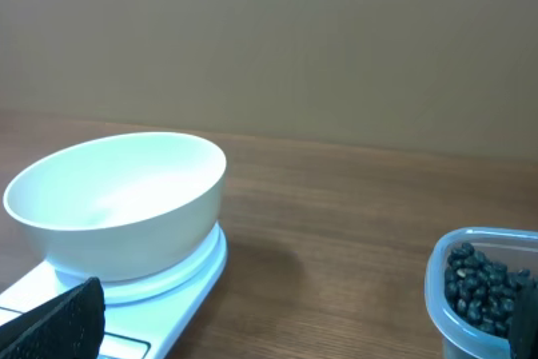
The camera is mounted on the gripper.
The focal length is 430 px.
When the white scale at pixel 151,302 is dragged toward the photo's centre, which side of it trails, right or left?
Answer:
left
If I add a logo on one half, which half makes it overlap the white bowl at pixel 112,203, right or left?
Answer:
left
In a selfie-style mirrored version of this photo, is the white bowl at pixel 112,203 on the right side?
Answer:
yes
